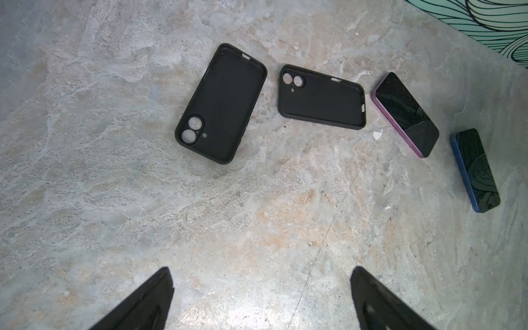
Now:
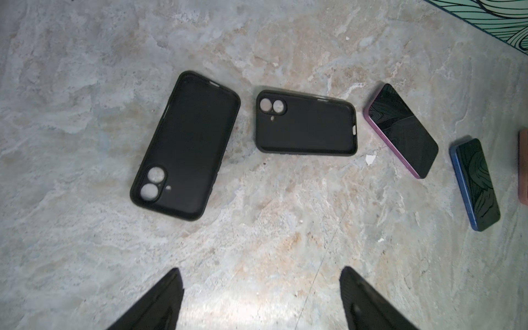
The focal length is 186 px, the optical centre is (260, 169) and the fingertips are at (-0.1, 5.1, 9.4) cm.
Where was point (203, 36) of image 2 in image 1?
[238, 19]
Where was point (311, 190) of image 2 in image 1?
[325, 154]
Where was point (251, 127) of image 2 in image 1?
[275, 95]
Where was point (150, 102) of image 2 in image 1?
[193, 65]
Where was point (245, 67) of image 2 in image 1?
[271, 47]
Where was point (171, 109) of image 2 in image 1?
[210, 72]
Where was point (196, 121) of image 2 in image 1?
[230, 84]
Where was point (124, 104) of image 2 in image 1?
[172, 64]
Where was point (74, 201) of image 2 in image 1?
[128, 136]
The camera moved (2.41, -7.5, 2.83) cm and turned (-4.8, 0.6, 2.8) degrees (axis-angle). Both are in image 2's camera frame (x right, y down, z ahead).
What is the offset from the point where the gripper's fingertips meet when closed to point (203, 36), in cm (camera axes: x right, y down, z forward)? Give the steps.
Match in image 1: (238, 19)
Lens distortion: small, but non-square pixels can throw off triangulation
Depth by eye ~ 22.9 cm
Right of the camera ~ -7.0 cm
Down from the camera ~ -15.5 cm
From the fingertips = (right, down, depth) - fingertips = (-7.0, -15.5, 22.9) - (-0.1, 5.1, 9.4) = (-6.9, -20.6, 13.5) cm
Between the fingers? no
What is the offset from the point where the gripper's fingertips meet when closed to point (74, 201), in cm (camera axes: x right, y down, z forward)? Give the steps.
Match in image 1: (128, 136)
Lens distortion: small
Corrected for the turn = (128, 136) rotated by (4.8, -0.6, -2.8) degrees = (121, 126)
Parallax in y = 126 - 201 = -75 px
Pixels from centre = 126 - 169 = -43 px
Depth = (focal length * move down - pixels from centre * move ahead) / parallax = (186 * (-7.5) - (-43) * 2.83) / (-75) = (-1395 - (-121.69)) / (-75) = -1273.31 / (-75) = 17.0 cm
Right of the camera ~ -17.1 cm
Down from the camera ~ 2.7 cm
From the fingertips = (right, down, depth) - fingertips = (-17.1, 2.7, 17.0) - (-0.1, 5.1, 9.4) = (-17.0, -2.4, 7.6) cm
Between the fingers? no
